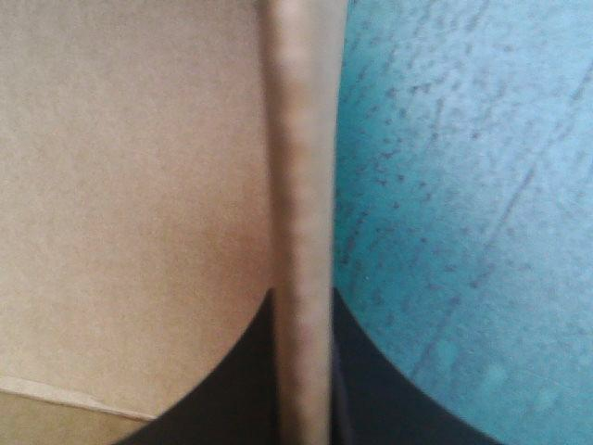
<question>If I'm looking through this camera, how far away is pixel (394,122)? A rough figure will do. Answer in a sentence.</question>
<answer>The scene depth at pixel (394,122) is 0.19 m.</answer>
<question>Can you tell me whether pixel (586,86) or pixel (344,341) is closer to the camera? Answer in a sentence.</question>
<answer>Between pixel (586,86) and pixel (344,341), the lens is nearest to pixel (344,341).</answer>
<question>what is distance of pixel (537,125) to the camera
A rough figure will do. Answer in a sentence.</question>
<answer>Along the camera's viewing axis, pixel (537,125) is 0.18 m out.</answer>
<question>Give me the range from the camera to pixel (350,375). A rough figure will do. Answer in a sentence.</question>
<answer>The range from the camera to pixel (350,375) is 0.08 m.</answer>
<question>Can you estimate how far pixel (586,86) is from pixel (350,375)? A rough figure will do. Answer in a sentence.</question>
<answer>Pixel (586,86) lies at a distance from pixel (350,375) of about 0.16 m.</answer>
